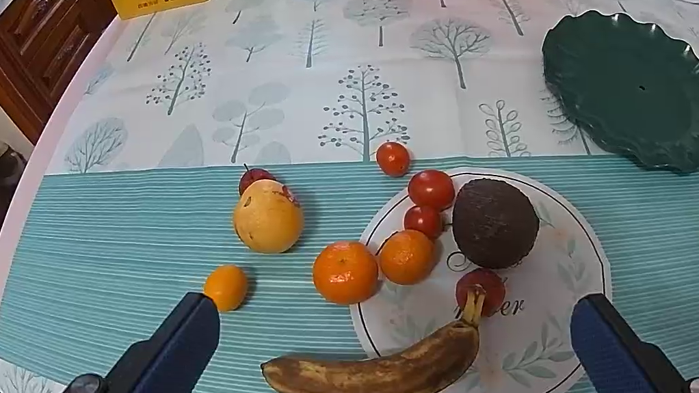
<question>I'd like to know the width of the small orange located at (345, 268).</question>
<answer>I'd put it at 4.5 centimeters.</answer>
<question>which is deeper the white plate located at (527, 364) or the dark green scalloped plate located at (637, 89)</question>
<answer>It would be the dark green scalloped plate.</answer>
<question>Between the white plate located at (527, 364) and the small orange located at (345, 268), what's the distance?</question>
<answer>approx 14.6 centimeters</answer>
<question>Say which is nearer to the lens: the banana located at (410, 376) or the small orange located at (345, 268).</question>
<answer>The banana is the nearer one.</answer>
